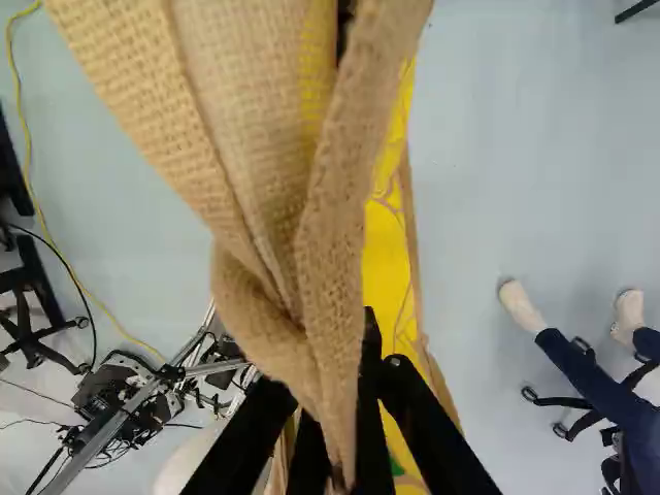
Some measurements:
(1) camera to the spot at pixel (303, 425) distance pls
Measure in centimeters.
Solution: 9.3cm.
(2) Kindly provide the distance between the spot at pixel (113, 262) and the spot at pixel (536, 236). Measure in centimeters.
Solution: 207.9cm.
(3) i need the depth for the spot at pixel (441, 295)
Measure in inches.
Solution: 48.2in.
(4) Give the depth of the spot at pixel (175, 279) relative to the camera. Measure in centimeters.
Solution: 128.4cm.
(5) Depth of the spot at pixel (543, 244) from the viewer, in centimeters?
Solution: 110.6cm.
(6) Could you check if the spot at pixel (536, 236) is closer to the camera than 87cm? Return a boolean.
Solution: False
